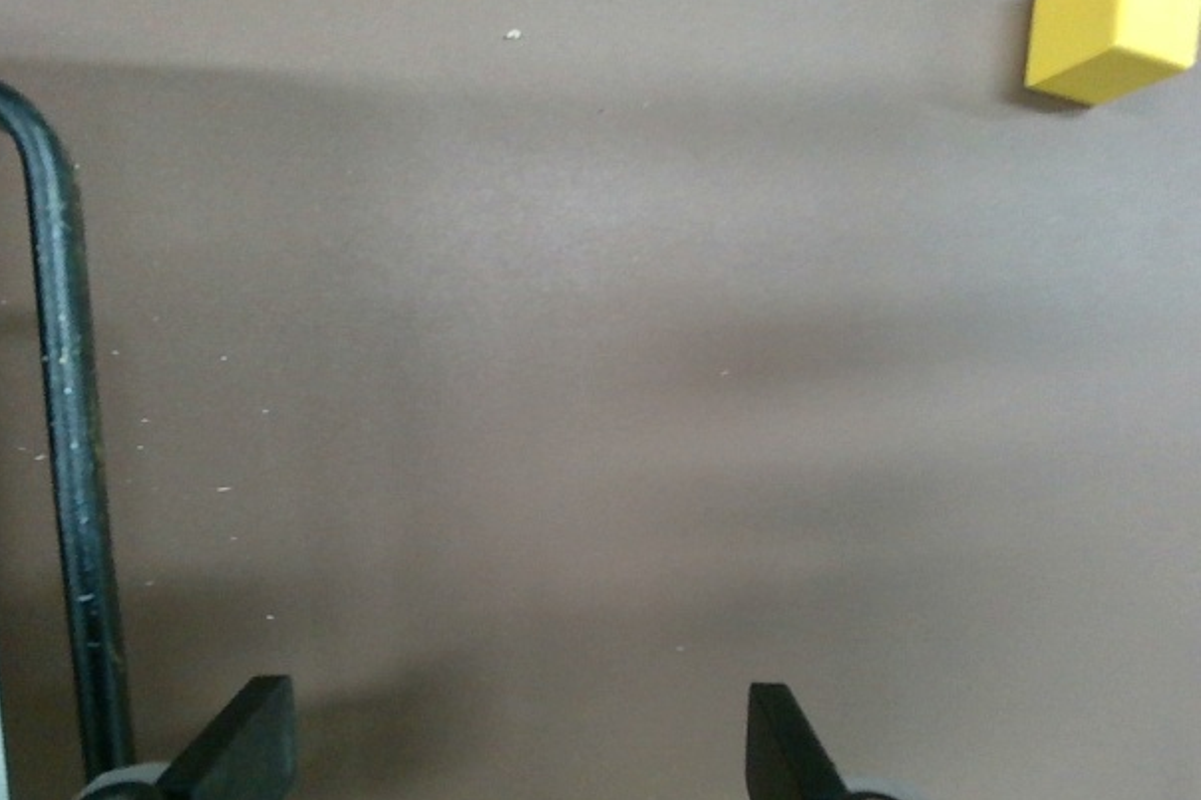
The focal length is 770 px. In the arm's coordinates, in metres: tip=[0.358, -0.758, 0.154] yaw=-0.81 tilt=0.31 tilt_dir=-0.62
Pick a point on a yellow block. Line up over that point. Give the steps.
Yellow block: pixel (1118, 20)
Where the gripper would land: (430, 577)
Gap right in the image ≈ 0.312 m
Gap up in the image ≈ 0.240 m
Image right, in the arm's axes = (cos(yaw), sin(yaw)) = (cos(-0.81), sin(-0.81)) = (0.689, -0.724)
Image up, in the arm's axes = (-sin(yaw), cos(yaw)) = (0.724, 0.689)
Move = gap right × image right + gap up × image up = 0.312 × (0.689, -0.724) + 0.240 × (0.724, 0.689) = (0.389, -0.061) m
New position = tip + move = (0.358, -0.758) + (0.389, -0.061) = (0.747, -0.819) m
Distance to move = √(0.389² + (-0.061)²) = 0.394 m
Lined up already (within 0.02 m)? 0.394 ≥ 0.02, so no
